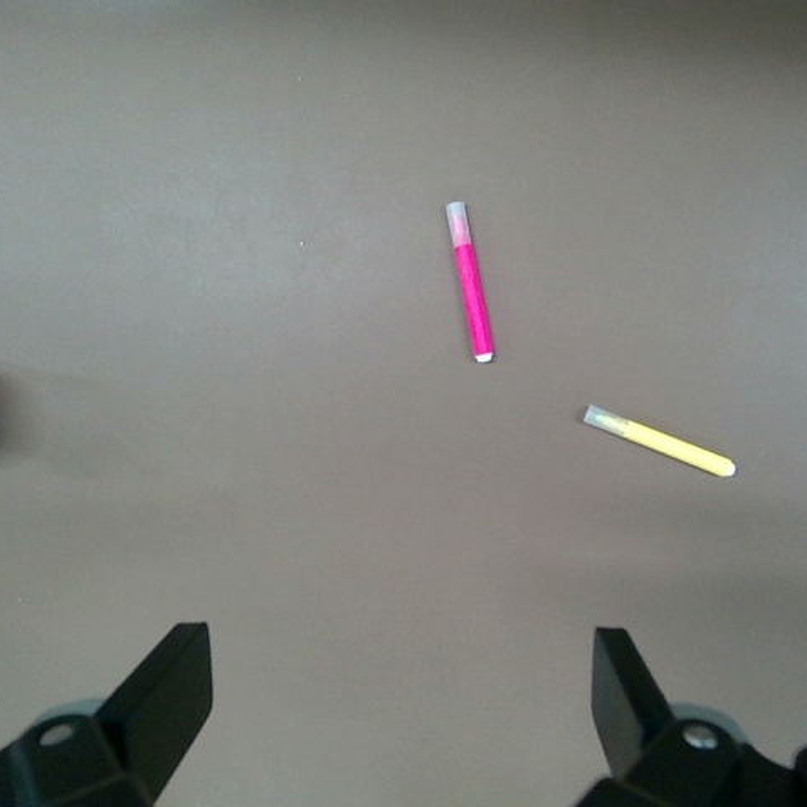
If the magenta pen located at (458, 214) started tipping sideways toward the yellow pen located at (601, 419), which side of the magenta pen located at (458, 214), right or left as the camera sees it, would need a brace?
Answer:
Right
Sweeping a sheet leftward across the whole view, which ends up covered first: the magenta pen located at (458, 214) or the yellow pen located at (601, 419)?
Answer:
The yellow pen
